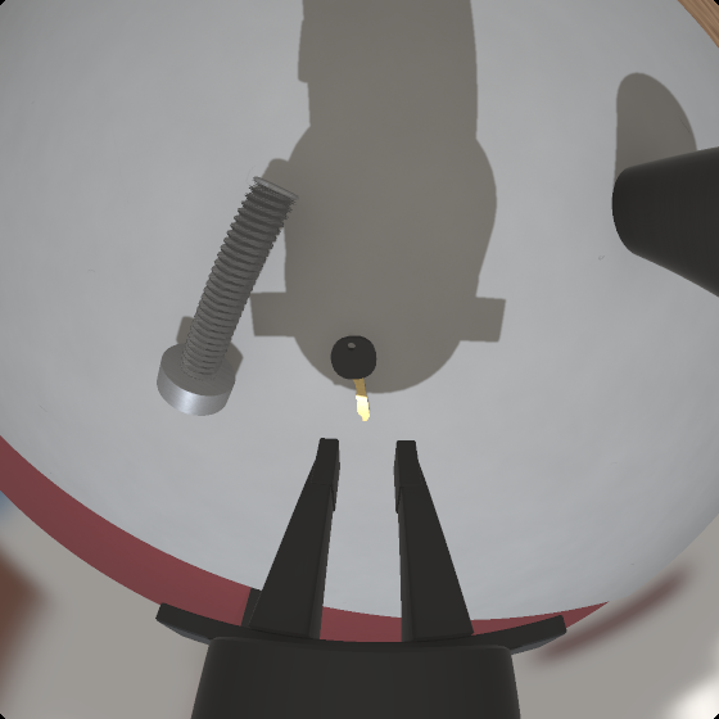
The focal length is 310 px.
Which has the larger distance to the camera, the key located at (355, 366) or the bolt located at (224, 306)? key
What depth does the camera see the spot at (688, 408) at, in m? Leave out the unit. 0.157
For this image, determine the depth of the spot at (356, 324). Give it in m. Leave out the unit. 0.143
